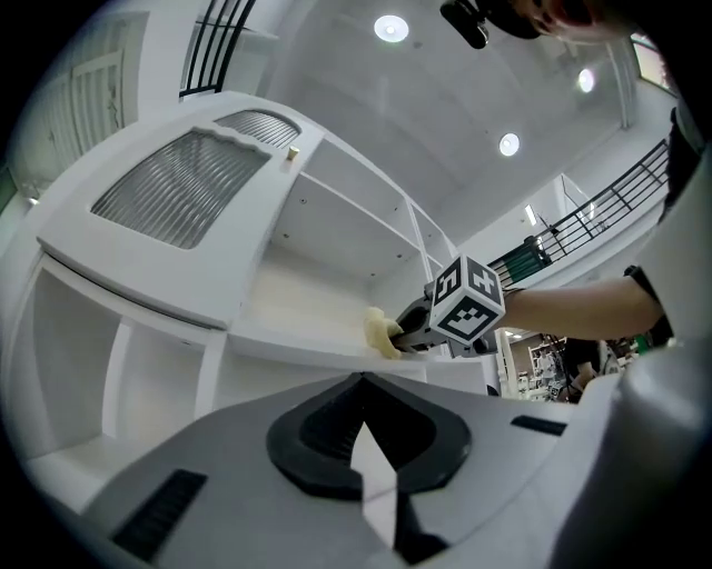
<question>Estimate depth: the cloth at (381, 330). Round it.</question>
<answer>~27cm.</answer>
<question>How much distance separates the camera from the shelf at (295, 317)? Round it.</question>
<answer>~43cm.</answer>
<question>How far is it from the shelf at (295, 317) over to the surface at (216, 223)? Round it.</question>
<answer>~32cm.</answer>
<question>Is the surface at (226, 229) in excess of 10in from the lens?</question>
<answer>No.</answer>
